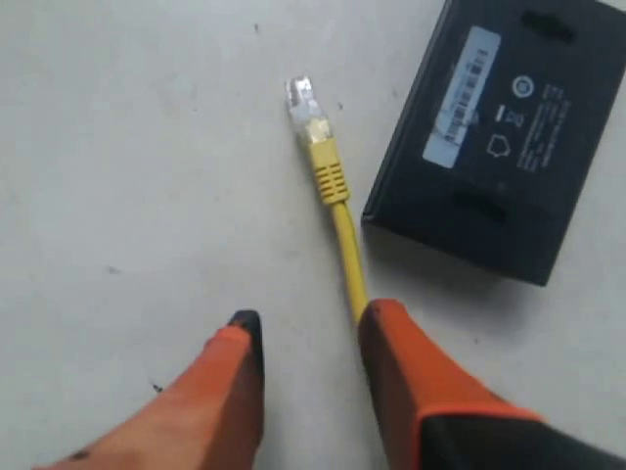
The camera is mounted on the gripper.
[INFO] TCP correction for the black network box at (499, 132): 53mm right, 47mm up
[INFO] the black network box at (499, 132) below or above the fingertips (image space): above
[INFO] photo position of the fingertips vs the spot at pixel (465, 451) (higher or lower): higher
